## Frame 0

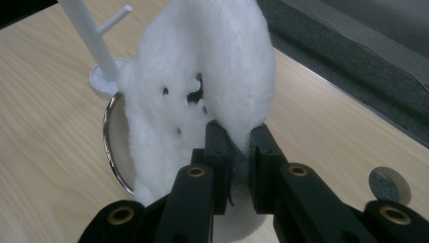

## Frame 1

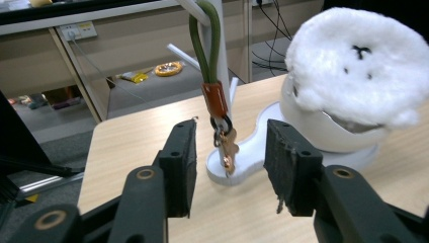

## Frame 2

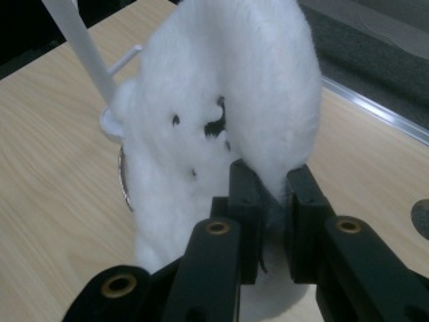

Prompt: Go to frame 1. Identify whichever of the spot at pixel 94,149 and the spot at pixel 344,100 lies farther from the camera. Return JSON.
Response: {"estimate": "spot at pixel 94,149"}

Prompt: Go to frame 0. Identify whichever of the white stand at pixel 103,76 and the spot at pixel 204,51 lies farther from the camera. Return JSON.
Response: {"estimate": "white stand at pixel 103,76"}

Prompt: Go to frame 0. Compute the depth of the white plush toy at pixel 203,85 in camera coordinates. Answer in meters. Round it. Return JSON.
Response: {"estimate_m": 0.09}

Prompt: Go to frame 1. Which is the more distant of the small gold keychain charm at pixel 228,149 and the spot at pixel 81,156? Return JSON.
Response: {"estimate": "spot at pixel 81,156"}

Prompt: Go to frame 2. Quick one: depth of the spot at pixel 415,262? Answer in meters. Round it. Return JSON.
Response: {"estimate_m": 0.27}

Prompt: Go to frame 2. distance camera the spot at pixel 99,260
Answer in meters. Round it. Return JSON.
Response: {"estimate_m": 0.30}

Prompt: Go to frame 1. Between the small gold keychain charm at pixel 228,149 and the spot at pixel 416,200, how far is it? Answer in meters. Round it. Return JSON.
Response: {"estimate_m": 0.21}

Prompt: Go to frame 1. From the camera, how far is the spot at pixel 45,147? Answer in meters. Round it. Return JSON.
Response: {"estimate_m": 1.43}

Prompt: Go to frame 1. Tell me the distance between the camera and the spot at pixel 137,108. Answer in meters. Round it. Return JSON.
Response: {"estimate_m": 1.70}

